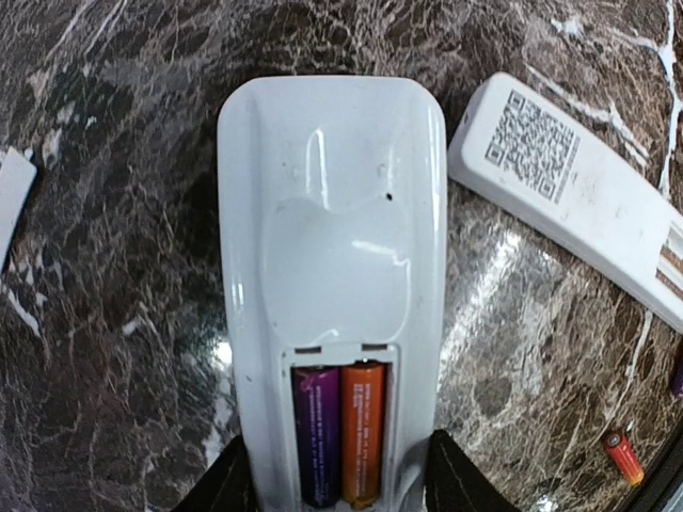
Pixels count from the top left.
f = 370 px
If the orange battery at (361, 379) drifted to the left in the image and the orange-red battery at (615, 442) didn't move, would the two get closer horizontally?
No.
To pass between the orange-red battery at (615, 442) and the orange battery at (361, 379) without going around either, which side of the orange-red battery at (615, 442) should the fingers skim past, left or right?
Left.
